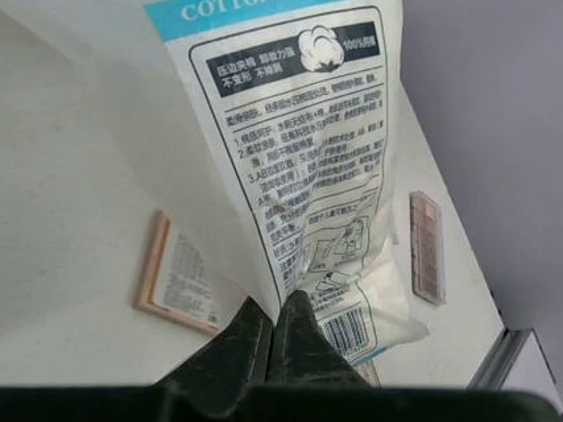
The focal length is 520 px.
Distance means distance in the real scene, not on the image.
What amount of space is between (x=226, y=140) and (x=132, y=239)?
0.237 m

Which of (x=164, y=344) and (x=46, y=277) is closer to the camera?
(x=46, y=277)

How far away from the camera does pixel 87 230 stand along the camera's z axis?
1.021ft

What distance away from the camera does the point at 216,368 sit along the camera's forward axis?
0.087 meters

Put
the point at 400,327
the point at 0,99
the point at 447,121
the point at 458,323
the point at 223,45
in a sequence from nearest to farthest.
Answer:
the point at 223,45, the point at 400,327, the point at 0,99, the point at 458,323, the point at 447,121

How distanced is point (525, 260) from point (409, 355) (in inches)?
12.42

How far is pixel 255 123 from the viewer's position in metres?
0.113

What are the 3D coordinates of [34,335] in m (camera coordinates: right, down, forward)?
(-0.129, 0.065, 0.270)

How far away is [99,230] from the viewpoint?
31.7 cm

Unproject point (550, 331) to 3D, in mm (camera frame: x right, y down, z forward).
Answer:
(394, 176, 730)

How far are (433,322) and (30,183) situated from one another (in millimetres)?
430

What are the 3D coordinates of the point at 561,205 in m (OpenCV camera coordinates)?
(0.374, -0.008, 0.678)

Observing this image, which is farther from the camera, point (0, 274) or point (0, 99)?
point (0, 99)

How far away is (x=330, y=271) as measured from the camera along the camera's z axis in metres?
0.153

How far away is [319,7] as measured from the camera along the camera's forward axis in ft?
0.393

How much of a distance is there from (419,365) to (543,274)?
0.309m

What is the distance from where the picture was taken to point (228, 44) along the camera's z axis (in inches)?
4.32

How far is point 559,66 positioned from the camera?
0.639 m

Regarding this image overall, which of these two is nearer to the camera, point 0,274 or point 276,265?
point 276,265

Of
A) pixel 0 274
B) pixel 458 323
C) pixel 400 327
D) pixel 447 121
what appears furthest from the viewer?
pixel 447 121

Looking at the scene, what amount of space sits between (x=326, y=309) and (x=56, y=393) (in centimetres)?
12.7

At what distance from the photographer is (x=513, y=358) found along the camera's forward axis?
0.683 m

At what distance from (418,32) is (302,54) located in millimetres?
674
